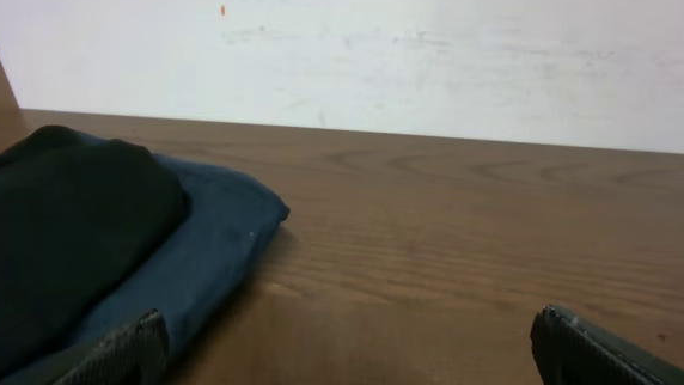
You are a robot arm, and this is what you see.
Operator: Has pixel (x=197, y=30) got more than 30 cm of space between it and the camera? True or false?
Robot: True.
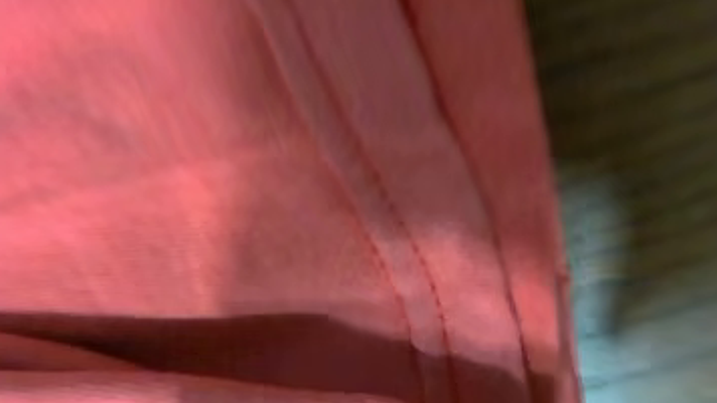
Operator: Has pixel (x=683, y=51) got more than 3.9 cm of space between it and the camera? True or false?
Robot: True.
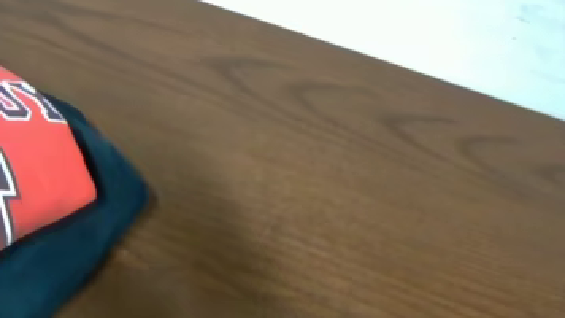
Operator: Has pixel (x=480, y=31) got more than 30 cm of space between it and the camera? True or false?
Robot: True.
